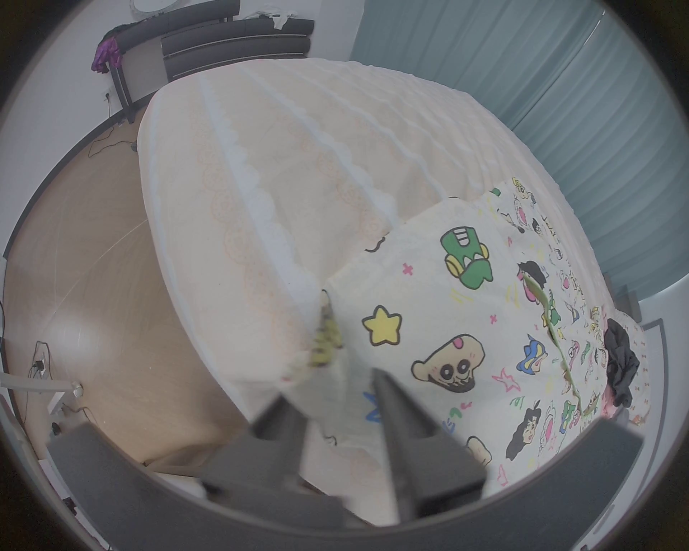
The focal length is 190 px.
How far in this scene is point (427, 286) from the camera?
0.106 m

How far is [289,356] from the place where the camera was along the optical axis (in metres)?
0.085

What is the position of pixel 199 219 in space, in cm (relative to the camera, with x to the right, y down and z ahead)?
(-9.2, -3.6, 9.8)

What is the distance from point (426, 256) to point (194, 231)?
14.8 cm

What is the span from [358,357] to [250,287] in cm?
6.6

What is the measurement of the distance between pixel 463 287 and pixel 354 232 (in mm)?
80

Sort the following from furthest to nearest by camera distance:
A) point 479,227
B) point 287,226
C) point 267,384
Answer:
point 479,227 > point 287,226 > point 267,384

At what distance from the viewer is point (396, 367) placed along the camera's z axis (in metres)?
0.089

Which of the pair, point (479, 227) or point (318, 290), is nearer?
point (318, 290)

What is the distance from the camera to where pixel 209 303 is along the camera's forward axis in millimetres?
90

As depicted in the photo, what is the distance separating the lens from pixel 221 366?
8.8cm

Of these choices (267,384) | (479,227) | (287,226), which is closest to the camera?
(267,384)

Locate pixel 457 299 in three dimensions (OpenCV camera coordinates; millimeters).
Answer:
(71, 15, 106)

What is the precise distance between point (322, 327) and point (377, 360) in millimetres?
33

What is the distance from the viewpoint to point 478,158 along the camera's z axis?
0.726ft

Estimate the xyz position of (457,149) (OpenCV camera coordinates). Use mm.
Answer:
(162, -181, 209)

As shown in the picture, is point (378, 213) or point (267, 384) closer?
point (267, 384)

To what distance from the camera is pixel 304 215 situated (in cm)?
10.8

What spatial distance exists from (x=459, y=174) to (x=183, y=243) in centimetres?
26.9

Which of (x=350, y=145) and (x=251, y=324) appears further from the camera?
(x=350, y=145)

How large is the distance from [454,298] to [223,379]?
0.148m

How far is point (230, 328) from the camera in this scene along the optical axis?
3.43 inches

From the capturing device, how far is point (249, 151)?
11.7 cm
